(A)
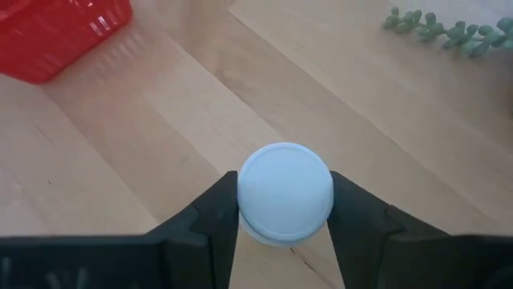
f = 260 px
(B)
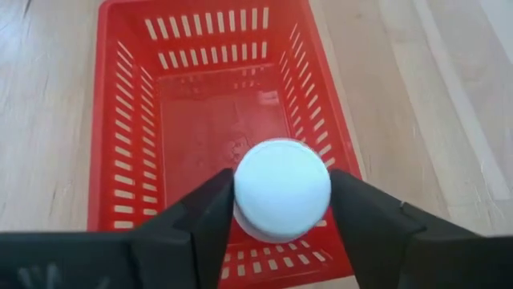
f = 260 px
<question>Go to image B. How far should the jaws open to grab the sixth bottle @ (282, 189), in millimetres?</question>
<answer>Around 34 mm.</answer>
